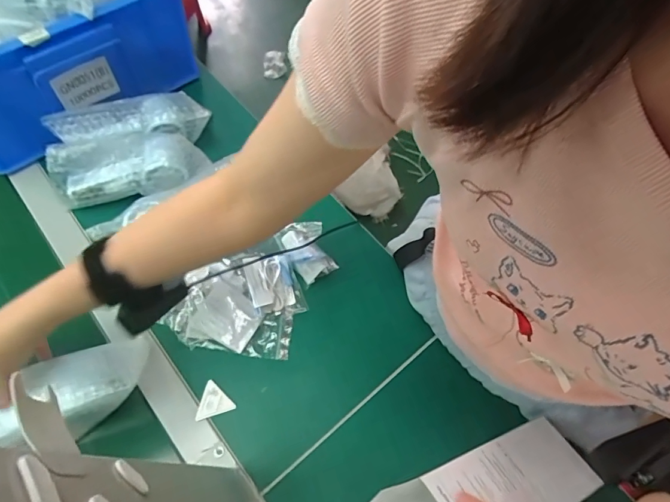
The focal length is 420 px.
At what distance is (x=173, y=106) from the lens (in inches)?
22.63

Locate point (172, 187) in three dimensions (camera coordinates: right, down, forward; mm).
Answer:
(-211, -82, 549)

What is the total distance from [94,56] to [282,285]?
39.2 cm

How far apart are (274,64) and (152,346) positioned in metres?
1.625

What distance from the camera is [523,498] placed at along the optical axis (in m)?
0.348

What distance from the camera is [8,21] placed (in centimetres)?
51.7

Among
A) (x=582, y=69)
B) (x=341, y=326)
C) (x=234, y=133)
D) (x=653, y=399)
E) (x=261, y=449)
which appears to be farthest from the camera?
(x=234, y=133)

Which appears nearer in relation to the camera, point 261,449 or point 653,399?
point 653,399

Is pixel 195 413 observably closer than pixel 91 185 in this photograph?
Yes

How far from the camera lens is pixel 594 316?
0.209 metres

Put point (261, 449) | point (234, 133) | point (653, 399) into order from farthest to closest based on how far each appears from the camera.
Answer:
point (234, 133) > point (261, 449) > point (653, 399)

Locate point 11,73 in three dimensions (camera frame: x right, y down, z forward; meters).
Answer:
(-0.377, -0.208, 0.493)

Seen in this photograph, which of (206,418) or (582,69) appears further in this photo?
(206,418)

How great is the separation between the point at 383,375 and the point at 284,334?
128 millimetres

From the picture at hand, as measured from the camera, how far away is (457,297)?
36.4 centimetres

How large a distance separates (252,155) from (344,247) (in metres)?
0.245

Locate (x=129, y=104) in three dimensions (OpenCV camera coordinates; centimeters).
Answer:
(-28.0, -20.0, 57.7)

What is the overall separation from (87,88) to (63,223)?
0.193 metres

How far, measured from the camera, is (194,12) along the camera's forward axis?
187.8 cm

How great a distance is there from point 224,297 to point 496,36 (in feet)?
1.413

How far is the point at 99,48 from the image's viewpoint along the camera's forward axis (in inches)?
21.73

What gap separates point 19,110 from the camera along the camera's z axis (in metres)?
0.537

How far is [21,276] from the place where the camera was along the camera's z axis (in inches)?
47.28
